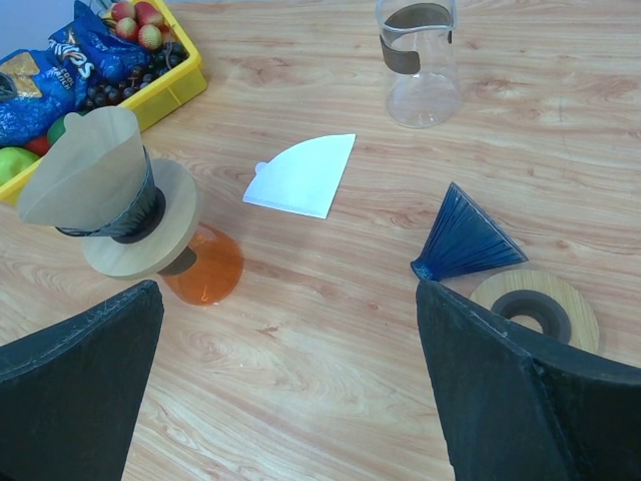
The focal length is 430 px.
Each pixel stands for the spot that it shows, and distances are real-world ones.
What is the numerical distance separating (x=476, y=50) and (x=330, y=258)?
0.318 metres

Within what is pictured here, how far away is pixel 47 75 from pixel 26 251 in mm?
253

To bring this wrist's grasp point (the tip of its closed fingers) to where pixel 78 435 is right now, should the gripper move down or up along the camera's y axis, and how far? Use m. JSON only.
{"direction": "down", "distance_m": 0.025}

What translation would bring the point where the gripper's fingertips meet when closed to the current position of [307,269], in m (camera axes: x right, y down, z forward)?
(0.003, 0.014, 0.318)

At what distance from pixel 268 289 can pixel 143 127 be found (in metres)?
0.343

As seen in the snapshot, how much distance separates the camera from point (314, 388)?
1.347ft

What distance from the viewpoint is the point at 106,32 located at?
2.072ft

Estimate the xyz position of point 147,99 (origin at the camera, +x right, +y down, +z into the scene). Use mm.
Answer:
(-245, -199, 588)

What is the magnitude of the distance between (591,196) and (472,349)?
15.57 inches

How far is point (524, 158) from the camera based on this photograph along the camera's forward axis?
18.08 inches

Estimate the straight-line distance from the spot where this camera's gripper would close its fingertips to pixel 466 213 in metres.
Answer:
0.282

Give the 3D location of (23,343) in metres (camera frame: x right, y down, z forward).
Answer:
(-0.063, 0.022, 0.086)

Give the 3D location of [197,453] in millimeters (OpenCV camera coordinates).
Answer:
(-120, 208, 410)

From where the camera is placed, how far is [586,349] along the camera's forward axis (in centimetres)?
35.0

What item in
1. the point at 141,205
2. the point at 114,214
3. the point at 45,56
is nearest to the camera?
the point at 114,214

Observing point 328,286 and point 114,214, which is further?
point 328,286

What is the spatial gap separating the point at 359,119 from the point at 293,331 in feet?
0.891

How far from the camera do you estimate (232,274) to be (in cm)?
47.1

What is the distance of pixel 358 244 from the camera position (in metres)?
0.465

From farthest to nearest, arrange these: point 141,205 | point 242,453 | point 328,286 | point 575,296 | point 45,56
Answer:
point 45,56
point 328,286
point 242,453
point 575,296
point 141,205

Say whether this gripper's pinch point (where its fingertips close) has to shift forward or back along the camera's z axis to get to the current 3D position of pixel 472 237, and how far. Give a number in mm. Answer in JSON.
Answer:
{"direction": "forward", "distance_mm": 236}

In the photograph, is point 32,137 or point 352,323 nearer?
point 352,323

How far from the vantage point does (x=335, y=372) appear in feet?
1.355

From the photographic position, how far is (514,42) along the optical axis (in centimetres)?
52.7

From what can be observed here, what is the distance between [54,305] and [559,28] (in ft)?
2.327

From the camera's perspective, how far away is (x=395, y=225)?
463mm

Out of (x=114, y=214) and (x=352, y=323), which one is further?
(x=352, y=323)
